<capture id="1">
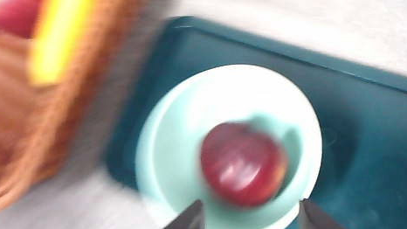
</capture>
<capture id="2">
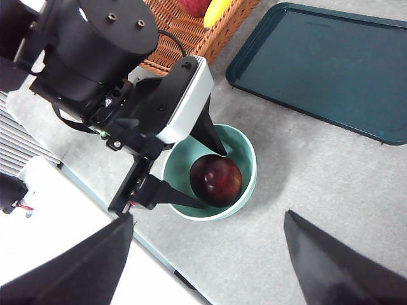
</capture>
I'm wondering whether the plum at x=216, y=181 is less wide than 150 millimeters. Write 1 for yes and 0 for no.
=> 1
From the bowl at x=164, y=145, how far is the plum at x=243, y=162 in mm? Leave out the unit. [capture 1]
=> 66
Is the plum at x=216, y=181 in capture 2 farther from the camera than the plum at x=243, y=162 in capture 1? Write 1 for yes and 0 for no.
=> 1
